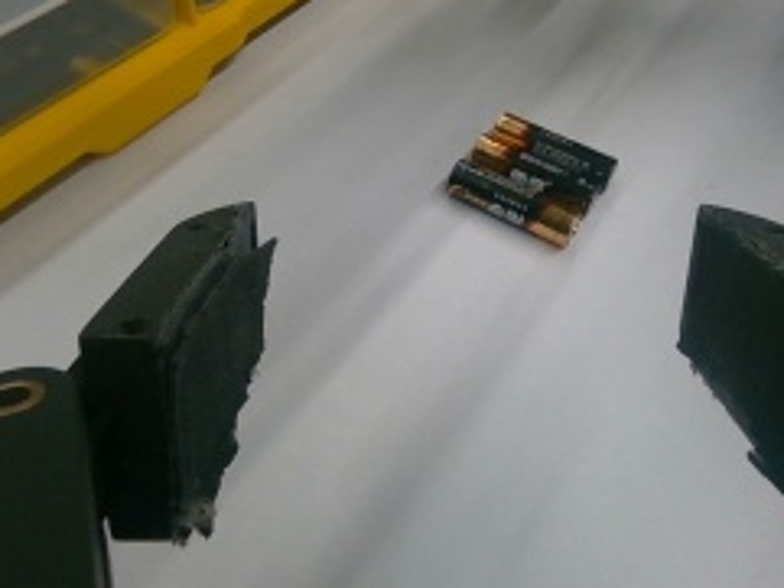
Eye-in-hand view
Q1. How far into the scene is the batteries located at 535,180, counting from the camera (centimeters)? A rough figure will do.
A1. 27cm.

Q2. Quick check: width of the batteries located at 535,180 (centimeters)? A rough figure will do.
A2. 5cm.

